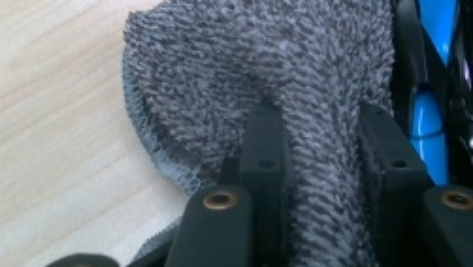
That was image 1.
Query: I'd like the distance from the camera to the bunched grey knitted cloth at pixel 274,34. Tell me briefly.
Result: 8.6 centimeters from the camera.
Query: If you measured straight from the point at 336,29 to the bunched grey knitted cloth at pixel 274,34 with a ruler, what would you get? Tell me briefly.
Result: The distance is about 1.4 centimeters.
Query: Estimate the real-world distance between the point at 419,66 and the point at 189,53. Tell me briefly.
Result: ~6.1 centimeters
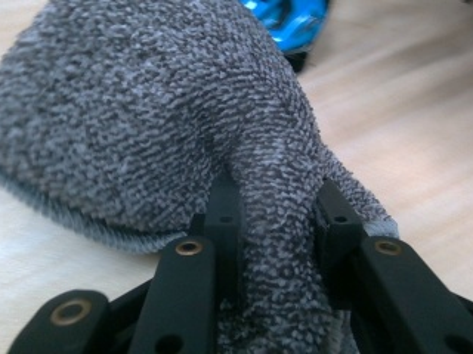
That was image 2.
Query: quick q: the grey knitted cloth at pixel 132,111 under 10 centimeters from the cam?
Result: Yes.
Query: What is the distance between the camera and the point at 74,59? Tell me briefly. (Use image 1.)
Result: It's 14.5 centimeters away.
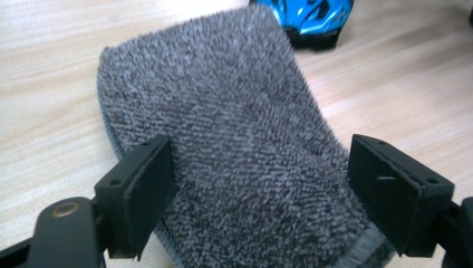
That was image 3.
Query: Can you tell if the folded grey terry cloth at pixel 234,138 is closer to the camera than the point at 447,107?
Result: Yes.
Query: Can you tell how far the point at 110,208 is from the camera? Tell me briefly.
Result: 6.1 centimeters from the camera.
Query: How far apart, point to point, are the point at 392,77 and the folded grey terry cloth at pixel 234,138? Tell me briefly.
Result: About 13.2 centimeters apart.
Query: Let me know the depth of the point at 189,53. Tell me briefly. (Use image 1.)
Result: Approximately 9.4 centimeters.
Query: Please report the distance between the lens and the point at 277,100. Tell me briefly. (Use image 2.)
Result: The camera is 9.1 centimeters from the point at 277,100.
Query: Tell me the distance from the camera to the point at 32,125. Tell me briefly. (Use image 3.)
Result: Depth: 12.7 centimeters.
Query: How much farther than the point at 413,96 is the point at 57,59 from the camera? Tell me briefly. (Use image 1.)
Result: The point at 57,59 is 4.1 centimeters farther back.
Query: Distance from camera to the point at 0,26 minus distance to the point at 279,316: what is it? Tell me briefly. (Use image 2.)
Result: About 5.2 centimeters.
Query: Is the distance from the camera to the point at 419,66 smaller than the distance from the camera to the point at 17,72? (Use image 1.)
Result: Yes.
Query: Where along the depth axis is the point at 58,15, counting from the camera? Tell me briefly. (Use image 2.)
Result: Around 7.9 centimeters.
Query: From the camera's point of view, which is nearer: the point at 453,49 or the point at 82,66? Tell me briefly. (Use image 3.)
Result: The point at 82,66 is closer.
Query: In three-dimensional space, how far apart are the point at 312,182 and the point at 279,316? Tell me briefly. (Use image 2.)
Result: 3.6 centimeters
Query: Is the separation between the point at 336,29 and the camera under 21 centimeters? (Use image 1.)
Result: Yes.
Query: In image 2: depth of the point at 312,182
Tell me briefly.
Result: Its depth is about 8.9 centimeters.
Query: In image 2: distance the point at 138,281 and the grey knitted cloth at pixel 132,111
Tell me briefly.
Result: Somewhere around 5.5 centimeters.
